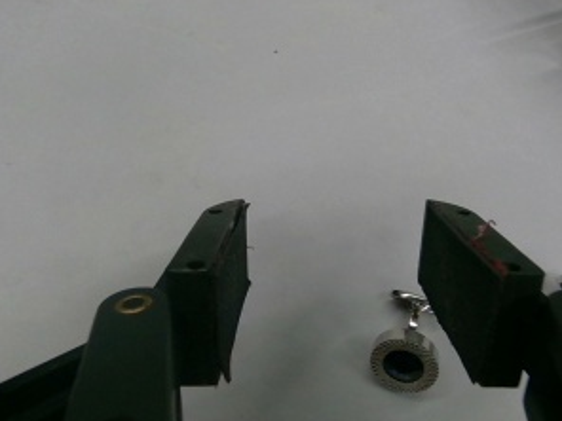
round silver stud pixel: x=405, y=359
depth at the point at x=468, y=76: 174 millimeters
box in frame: no
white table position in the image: x=84, y=103
